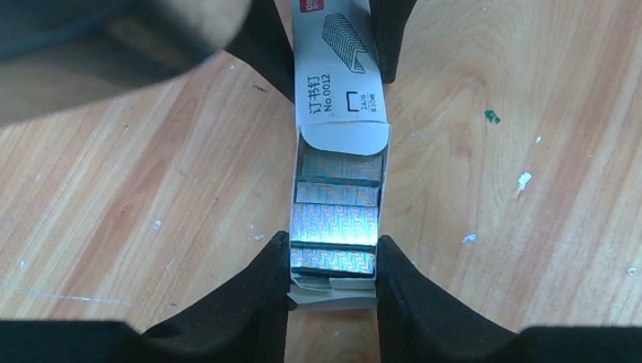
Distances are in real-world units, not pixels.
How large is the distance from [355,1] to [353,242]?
0.080m

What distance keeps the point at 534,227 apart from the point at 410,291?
0.072 meters

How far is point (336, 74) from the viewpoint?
5.89 inches

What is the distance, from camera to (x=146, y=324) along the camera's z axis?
0.165 meters

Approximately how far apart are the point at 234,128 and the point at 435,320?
0.410 feet

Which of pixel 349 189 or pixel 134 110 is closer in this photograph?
pixel 349 189

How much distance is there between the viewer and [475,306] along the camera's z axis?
143mm

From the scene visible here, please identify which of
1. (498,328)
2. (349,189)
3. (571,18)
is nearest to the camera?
(498,328)

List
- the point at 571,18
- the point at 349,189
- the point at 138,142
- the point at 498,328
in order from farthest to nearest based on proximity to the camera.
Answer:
the point at 138,142 > the point at 571,18 > the point at 349,189 > the point at 498,328

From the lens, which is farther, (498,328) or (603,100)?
(603,100)

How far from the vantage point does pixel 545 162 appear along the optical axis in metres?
0.153

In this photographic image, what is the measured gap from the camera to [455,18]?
0.591 ft

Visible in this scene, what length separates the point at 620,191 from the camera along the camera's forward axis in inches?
5.70

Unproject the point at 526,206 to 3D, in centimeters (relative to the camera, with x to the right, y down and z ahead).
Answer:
(6.6, 0.8, 15.0)

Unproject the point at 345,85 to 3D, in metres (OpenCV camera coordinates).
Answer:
(0.008, -0.030, 0.148)

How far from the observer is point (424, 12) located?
0.604 feet

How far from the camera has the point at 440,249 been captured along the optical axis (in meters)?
0.151

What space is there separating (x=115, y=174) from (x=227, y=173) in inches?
1.88

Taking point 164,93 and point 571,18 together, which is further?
point 164,93

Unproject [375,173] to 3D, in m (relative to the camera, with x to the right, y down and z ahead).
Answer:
(0.017, -0.002, 0.148)

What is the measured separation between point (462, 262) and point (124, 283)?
118 millimetres

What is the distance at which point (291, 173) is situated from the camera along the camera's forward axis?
173 mm

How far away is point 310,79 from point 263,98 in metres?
0.041
